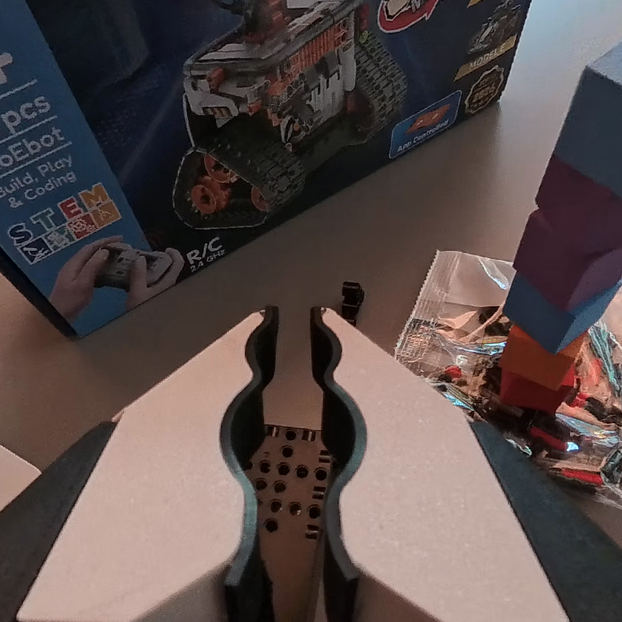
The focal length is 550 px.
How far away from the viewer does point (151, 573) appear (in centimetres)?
6.5

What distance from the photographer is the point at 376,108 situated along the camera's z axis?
1.060 ft

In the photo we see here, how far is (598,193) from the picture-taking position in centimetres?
15.2

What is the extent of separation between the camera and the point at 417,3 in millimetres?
287

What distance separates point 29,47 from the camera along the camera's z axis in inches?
7.85

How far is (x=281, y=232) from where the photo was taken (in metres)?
0.344

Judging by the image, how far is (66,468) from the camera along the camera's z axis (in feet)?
0.268
